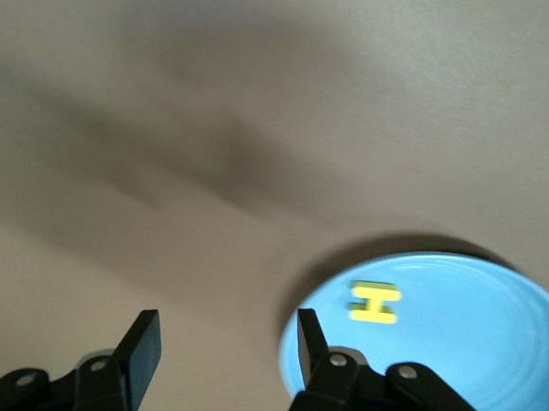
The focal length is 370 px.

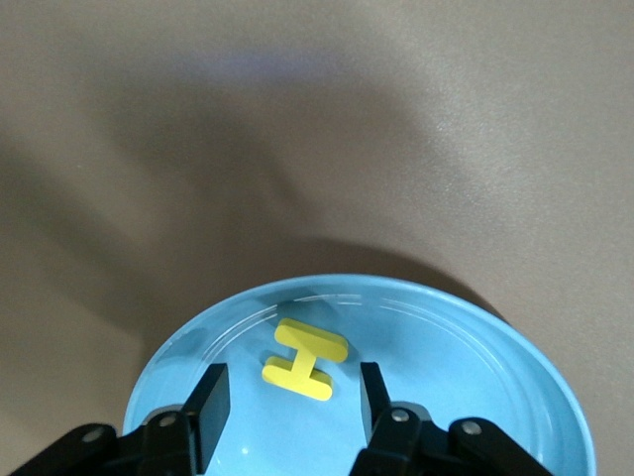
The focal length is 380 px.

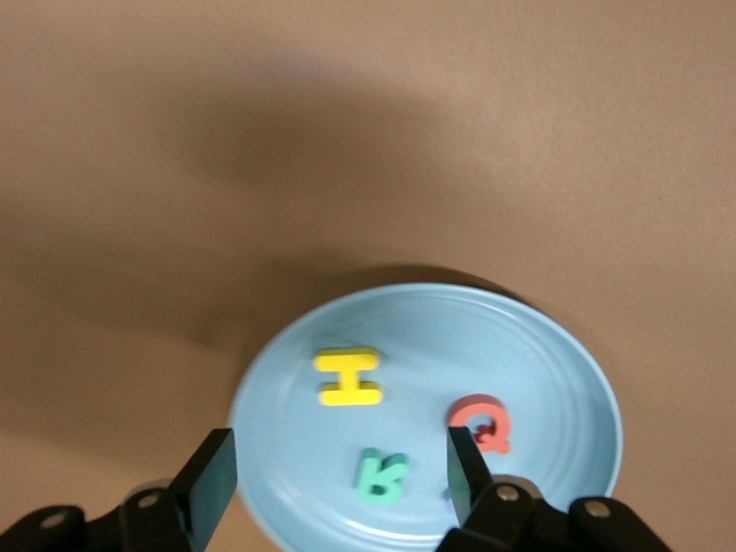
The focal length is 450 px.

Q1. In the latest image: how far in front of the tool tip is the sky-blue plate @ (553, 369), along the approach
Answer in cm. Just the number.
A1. 6.2

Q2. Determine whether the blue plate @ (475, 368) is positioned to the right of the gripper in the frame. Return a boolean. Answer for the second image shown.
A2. true

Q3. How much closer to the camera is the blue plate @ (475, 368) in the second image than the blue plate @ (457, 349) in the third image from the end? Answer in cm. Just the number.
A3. 10.9

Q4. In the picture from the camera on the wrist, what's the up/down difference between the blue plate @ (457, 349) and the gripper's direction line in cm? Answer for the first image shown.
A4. down: 7.2

